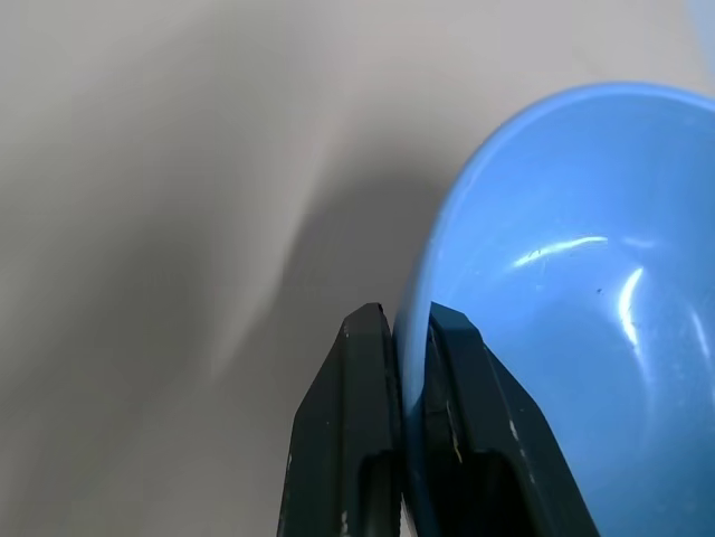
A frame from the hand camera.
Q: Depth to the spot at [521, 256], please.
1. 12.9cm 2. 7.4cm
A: 1
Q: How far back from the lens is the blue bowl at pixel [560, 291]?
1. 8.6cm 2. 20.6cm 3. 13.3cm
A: 3
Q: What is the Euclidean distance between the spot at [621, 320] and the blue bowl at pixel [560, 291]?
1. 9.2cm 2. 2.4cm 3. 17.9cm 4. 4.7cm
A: 2
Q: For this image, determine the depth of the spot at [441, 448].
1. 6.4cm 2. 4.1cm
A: 1
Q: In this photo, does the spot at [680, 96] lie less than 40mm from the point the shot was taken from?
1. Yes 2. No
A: 2
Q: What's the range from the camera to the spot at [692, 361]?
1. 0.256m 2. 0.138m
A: 2
